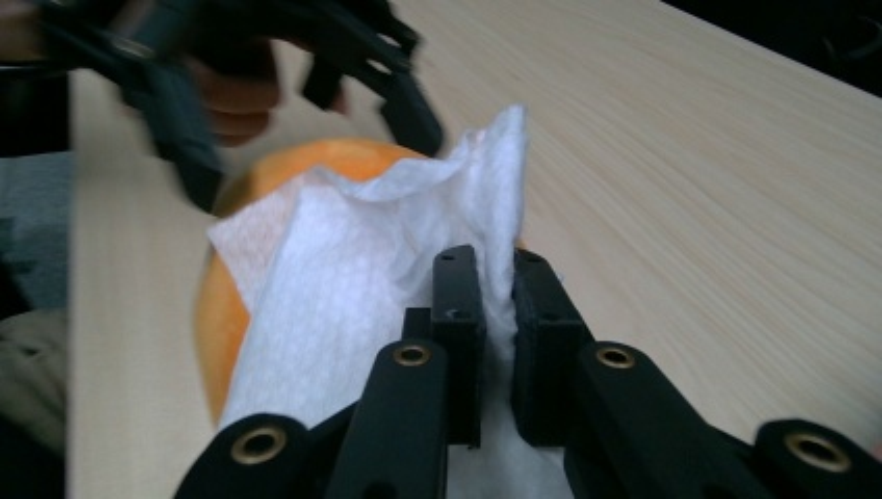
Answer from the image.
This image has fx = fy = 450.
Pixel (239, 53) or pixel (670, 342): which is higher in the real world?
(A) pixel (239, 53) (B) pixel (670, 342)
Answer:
(A)
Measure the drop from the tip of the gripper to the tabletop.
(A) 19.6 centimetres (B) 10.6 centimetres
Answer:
(B)
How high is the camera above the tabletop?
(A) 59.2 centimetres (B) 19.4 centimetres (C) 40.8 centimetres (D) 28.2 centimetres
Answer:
(B)
